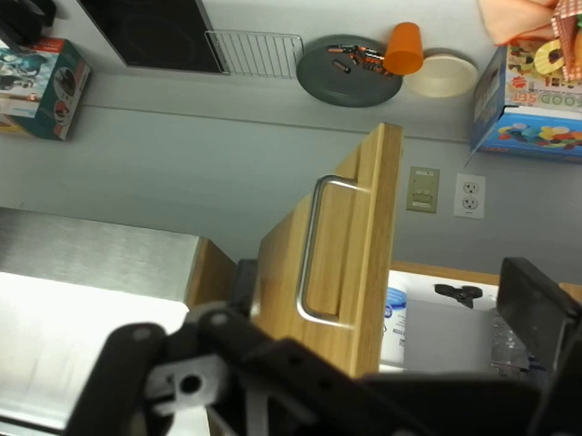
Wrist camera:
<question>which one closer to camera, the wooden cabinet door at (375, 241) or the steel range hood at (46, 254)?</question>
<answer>wooden cabinet door</answer>
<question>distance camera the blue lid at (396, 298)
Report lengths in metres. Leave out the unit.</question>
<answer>0.766</answer>
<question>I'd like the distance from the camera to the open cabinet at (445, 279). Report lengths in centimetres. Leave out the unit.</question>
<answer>70.4</answer>
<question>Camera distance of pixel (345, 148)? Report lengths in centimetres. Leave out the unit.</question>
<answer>117.6</answer>
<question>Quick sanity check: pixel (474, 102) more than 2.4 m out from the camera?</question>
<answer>Nope</answer>
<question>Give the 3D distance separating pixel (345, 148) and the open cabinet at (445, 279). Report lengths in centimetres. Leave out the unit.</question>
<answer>55.9</answer>
